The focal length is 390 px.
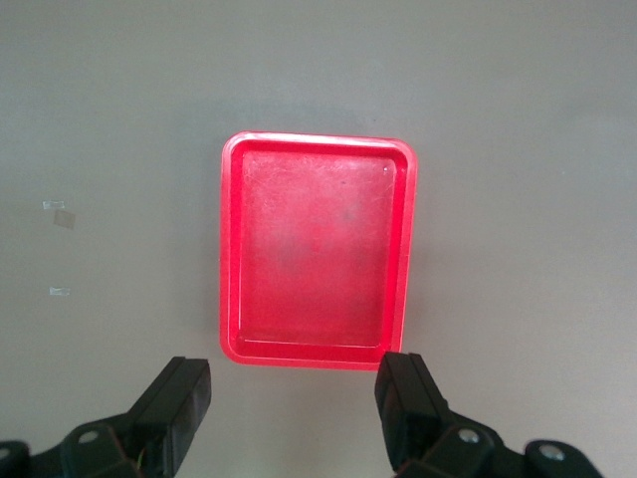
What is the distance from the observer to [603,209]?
55.3 centimetres

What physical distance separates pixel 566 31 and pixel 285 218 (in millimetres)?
462

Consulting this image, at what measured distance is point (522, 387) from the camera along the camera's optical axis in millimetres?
597

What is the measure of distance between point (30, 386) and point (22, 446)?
2.094ft

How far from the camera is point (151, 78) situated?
1.743ft

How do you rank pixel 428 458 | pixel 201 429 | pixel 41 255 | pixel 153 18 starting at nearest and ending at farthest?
pixel 428 458, pixel 153 18, pixel 41 255, pixel 201 429

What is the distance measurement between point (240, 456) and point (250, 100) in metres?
0.553

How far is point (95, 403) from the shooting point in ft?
1.994

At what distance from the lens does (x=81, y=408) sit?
0.610 metres

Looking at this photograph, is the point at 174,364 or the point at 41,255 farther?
the point at 41,255

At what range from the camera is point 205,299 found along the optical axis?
0.580 metres

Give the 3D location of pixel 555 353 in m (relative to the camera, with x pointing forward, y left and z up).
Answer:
(0.588, -0.362, -0.173)

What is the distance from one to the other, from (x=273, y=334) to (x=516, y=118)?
469 mm

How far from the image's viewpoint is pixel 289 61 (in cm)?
52.6

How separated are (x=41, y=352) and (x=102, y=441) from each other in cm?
62.1

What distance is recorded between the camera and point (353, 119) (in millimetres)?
537

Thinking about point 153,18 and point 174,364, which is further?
point 153,18

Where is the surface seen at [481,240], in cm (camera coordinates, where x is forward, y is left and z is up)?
(56.2, -23.4, 0.0)

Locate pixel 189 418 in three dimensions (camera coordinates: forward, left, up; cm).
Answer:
(15.6, 5.4, -7.3)

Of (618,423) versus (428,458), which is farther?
(618,423)

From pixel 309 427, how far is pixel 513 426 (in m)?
0.325

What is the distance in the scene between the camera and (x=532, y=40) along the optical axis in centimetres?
51.9

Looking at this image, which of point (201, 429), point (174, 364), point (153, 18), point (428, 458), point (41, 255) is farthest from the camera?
point (201, 429)
